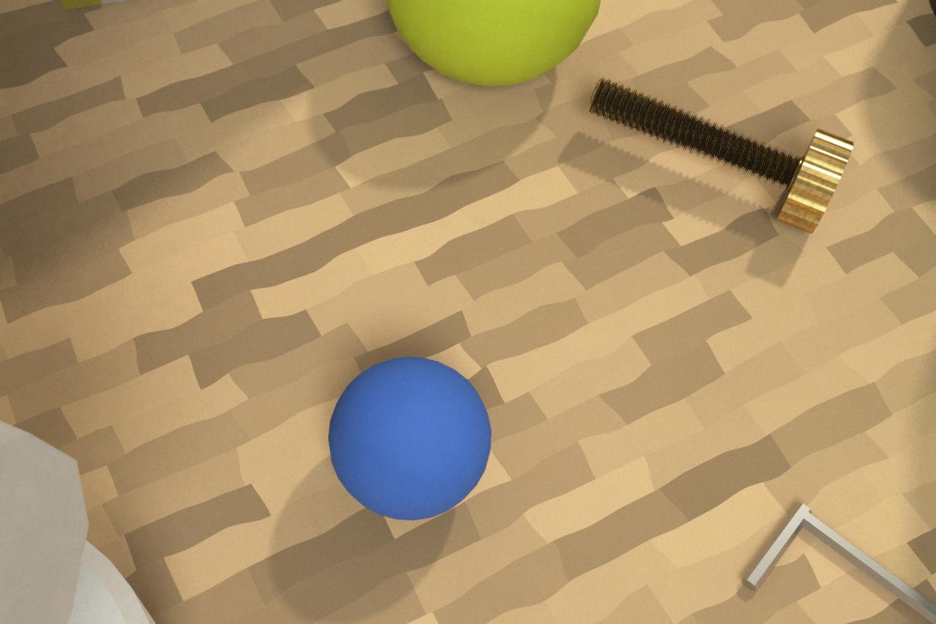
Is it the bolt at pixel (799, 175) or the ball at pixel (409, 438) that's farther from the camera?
The bolt is the more distant one.

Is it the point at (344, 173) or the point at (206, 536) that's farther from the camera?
The point at (344, 173) is the more distant one.

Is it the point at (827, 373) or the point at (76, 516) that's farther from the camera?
The point at (827, 373) is the more distant one.

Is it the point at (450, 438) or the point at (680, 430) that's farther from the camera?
The point at (680, 430) is the more distant one.

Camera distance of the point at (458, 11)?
The camera is 32.2 cm from the point at (458, 11).

